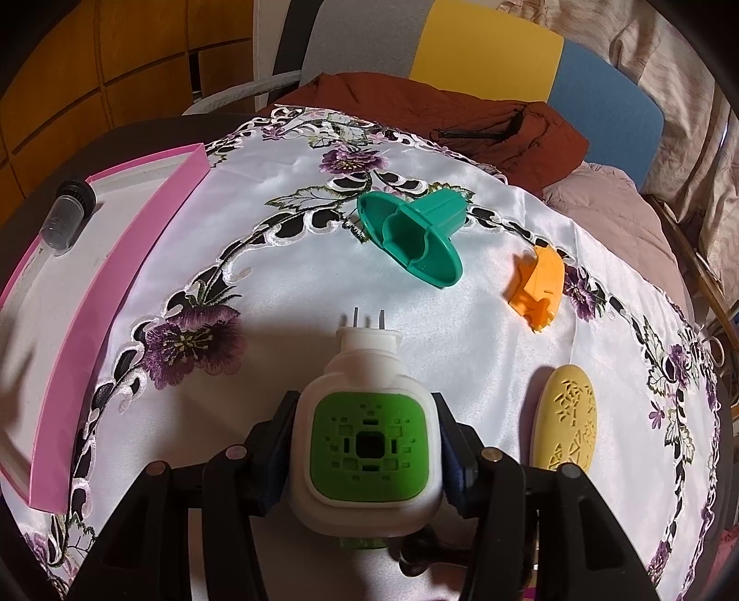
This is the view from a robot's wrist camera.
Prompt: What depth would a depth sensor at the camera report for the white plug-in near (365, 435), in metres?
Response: ~0.080m

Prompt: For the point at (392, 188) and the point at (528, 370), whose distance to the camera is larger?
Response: the point at (392, 188)

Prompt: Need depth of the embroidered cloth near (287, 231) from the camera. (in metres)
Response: ~0.172m

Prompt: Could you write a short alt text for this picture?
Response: A black gripper holds a white and green plug-in device above a table with a floral cloth and a few small colourful objects.

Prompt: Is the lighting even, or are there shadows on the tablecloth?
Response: Bright, with visible shadows

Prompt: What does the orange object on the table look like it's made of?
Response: It looks like it's made of plastic.

